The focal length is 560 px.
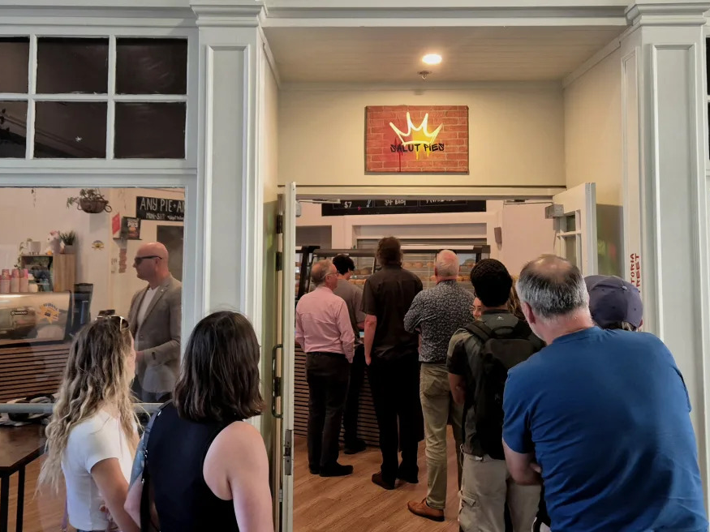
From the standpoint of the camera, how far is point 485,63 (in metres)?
2.97

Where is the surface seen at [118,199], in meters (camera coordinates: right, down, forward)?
(-1.04, -0.29, 2.43)

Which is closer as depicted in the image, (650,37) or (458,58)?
(650,37)

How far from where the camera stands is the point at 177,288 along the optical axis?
7.98 feet

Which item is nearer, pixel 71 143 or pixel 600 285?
pixel 600 285

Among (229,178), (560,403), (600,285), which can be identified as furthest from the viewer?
(229,178)

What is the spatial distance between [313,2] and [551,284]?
5.40 feet

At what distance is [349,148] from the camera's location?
3.27m

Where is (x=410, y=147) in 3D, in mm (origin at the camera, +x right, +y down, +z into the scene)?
(321, -686, 3268)

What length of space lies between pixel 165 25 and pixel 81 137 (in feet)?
2.03

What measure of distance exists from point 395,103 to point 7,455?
103 inches

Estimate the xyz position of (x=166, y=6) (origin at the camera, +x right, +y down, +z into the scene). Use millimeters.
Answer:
(-822, -1131, 2422)

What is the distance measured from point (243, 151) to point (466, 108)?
149 cm

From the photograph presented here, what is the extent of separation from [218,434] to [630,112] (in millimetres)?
2270

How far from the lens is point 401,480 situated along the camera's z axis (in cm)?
433

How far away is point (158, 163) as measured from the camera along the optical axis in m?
2.43

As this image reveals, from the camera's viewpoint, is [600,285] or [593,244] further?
[593,244]

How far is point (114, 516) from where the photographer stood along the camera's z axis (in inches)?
62.6

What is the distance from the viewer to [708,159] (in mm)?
2524

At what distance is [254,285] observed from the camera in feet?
7.86

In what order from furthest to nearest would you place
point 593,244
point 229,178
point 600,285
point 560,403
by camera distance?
point 593,244, point 229,178, point 600,285, point 560,403

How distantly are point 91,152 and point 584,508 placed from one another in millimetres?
2276

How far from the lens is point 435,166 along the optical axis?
328 centimetres
